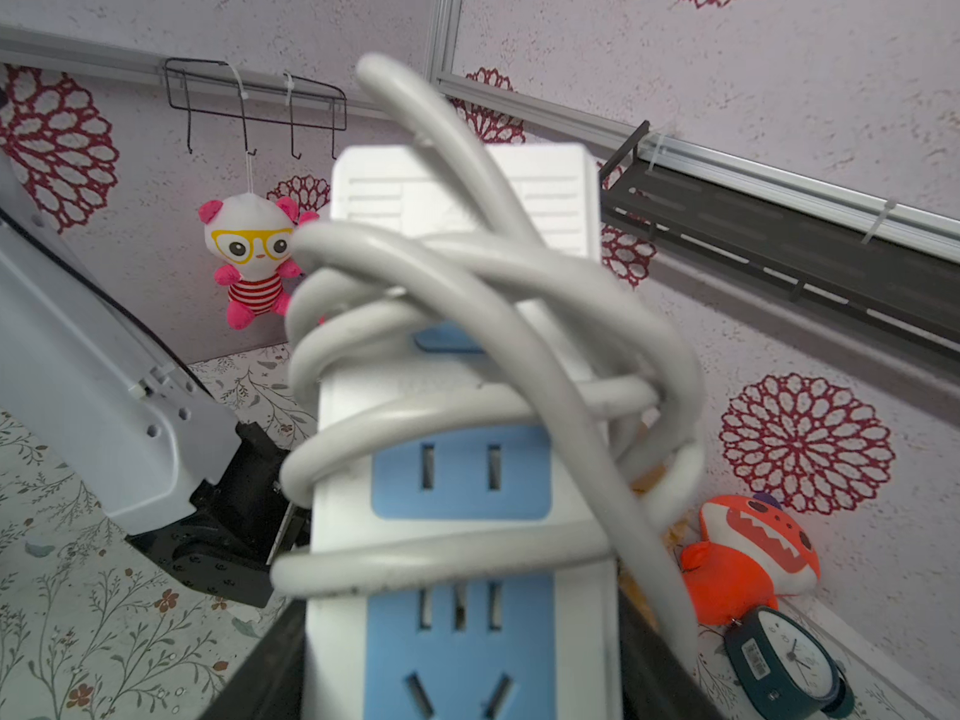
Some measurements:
**Hey, how wide's the blue alarm clock at [788, 672] in centimetres? Format: JSON**
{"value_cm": 9.4}

**how far apart the power strip at [480, 667] and the blue alarm clock at [788, 672]
Use centimetres. Format: JSON**
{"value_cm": 51.6}

**Looking at this photo, what's the depth of the blue alarm clock at [788, 672] in centimetres? Format: JSON**
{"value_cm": 41.1}

**camera to the power strip at [480, 667] distance pls
Use centimetres. Format: JSON**
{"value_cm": 7.0}

